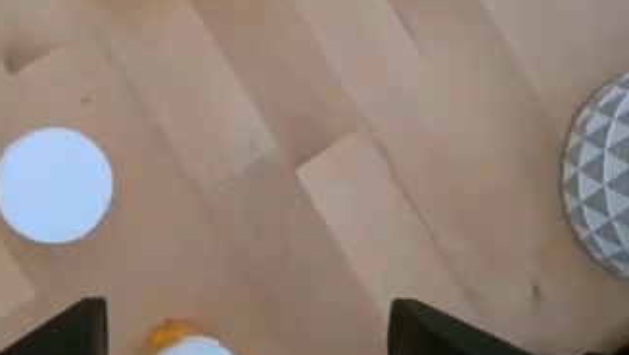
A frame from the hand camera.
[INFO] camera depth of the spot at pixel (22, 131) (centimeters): 28
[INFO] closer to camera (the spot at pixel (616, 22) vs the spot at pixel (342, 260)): spot at pixel (342, 260)
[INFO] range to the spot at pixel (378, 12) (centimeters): 34
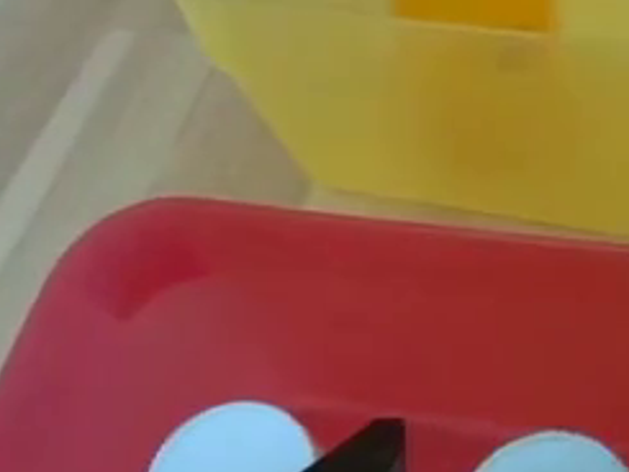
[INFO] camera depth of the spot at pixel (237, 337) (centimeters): 17
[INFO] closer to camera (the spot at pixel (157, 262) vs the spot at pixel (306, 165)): spot at pixel (157, 262)
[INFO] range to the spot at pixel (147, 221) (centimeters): 15
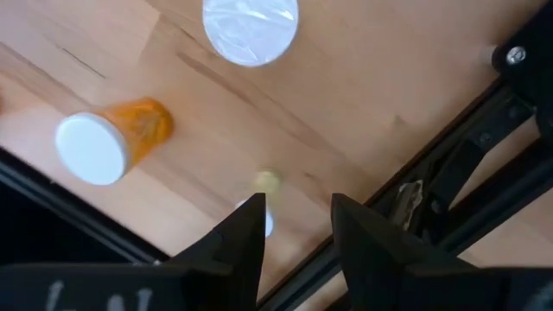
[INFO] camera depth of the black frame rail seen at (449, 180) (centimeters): 17
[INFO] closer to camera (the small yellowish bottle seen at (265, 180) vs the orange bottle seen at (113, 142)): orange bottle
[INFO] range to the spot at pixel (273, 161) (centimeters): 22
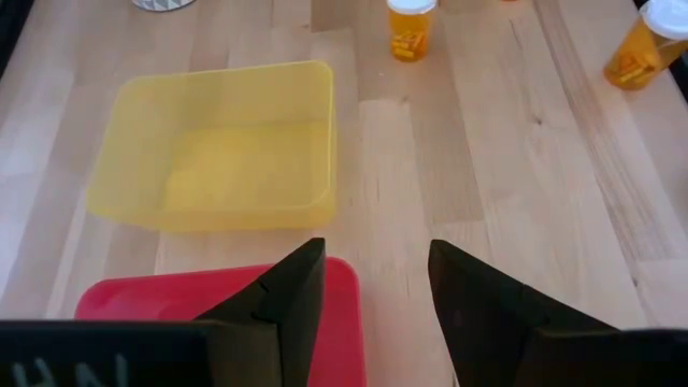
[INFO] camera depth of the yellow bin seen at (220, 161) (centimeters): 33
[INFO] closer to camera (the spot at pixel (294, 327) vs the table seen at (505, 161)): spot at pixel (294, 327)
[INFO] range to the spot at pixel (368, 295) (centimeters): 27
